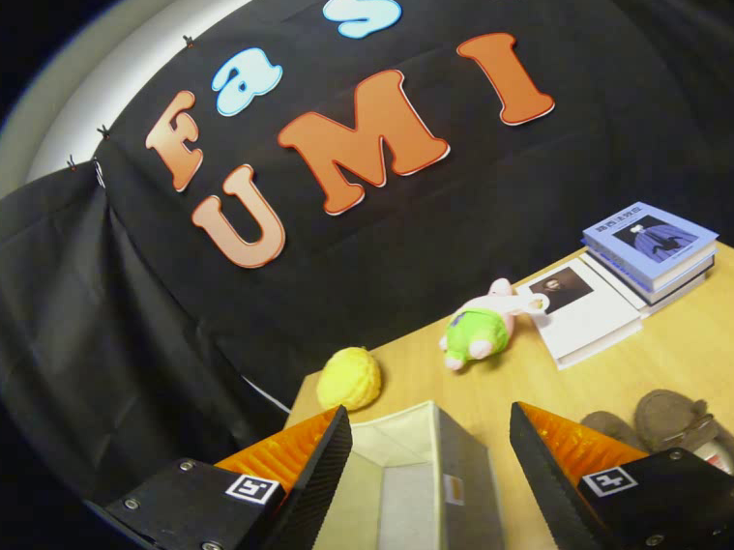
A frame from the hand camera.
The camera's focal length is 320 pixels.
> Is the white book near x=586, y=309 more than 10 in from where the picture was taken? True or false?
True
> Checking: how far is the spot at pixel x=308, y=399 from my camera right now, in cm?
Around 86.8 cm
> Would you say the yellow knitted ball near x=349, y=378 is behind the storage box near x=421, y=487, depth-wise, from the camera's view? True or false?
True
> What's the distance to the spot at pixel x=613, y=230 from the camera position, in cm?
Around 48.9 cm
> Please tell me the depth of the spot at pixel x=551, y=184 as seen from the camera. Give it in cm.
Around 68.2 cm
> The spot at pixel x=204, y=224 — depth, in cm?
Around 92.3 cm
